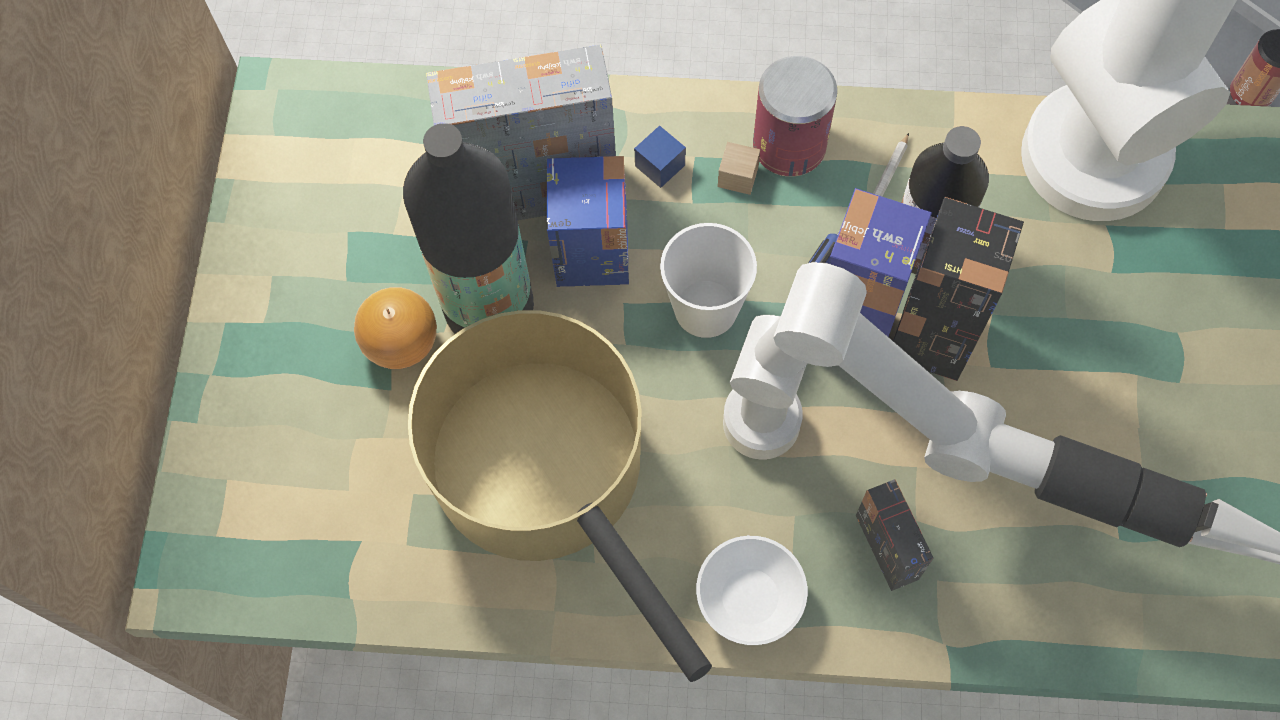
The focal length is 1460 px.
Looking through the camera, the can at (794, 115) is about 136 centimeters away.
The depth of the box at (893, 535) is 124 centimeters.
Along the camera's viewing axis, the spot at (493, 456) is 135 centimeters out.
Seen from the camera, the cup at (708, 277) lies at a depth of 141 centimeters.
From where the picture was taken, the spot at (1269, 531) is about 116 centimeters away.
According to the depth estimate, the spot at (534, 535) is 123 centimeters from the camera.
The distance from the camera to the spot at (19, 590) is 112 centimeters.
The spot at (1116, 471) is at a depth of 120 centimeters.
